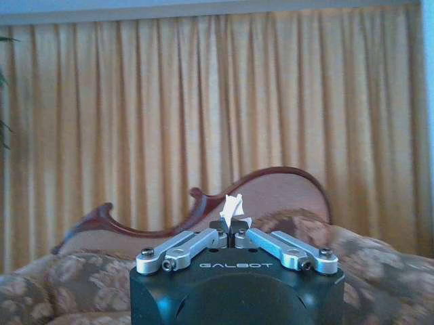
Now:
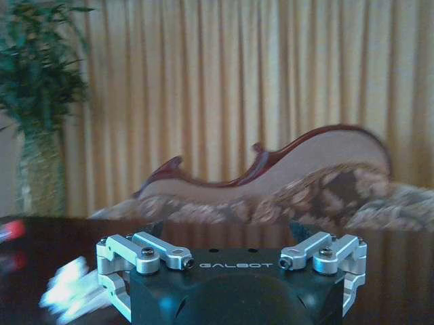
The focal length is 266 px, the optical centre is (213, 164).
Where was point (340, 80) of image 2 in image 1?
[280, 120]
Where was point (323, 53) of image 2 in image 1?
[263, 94]
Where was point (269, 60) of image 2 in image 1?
[210, 99]
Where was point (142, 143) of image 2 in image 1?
[73, 185]
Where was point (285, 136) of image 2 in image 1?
[227, 178]
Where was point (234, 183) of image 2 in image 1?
[171, 231]
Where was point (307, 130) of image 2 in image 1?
[249, 172]
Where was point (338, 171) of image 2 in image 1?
[277, 219]
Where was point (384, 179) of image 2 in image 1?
[323, 225]
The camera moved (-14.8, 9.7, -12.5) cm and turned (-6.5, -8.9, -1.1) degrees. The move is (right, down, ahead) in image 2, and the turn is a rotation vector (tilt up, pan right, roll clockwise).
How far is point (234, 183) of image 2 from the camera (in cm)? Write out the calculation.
In image 1: (171, 231)
Lens distortion: small
Without the rotation = (171, 231) rotated by (6.5, 8.9, 1.1) degrees = (212, 199)
Disparity in x = 212 − 234 = -22 px
Pixels from centre = 212 − 213 = -1 px
Depth = (focal length × move right − pixels from centre × move ahead) / disparity = (266 × (-14.8) − (-1) × (-12.5)) / (-22) = (-3936.8 − 12.5) / (-22) = -3949.3 / (-22) = 179.5 cm
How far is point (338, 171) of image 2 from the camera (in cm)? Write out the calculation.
In image 1: (277, 219)
Lens distortion: small
Without the rotation = (277, 219) rotated by (6.5, 8.9, 1.1) degrees = (320, 192)
Disparity in y = 192 − 171 = 21 px
Pixels from centre = 192 − 164 = 28 px
Depth = (focal length × move down − pixels from centre × move ahead) / disparity = (266 × 9.7 − 28 × (-12.5)) / 21 = (2580.2 − (-350)) / 21 = 2930.2 / 21 = 139.5 cm
